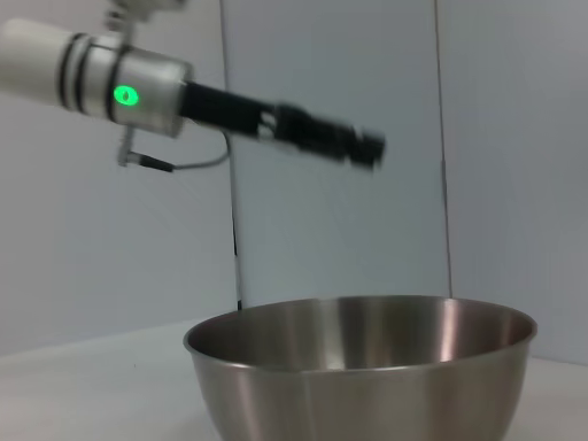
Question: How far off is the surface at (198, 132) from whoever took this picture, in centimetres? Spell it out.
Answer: Ninety-nine centimetres.

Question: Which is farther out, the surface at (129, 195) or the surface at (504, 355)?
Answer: The surface at (129, 195).

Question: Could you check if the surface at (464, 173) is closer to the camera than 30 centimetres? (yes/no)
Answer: No.

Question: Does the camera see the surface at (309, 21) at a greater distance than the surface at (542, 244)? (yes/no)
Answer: Yes.

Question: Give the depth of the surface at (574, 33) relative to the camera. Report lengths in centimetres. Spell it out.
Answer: Sixty-two centimetres.

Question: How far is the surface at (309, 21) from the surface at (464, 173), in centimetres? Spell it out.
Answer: Thirty centimetres.

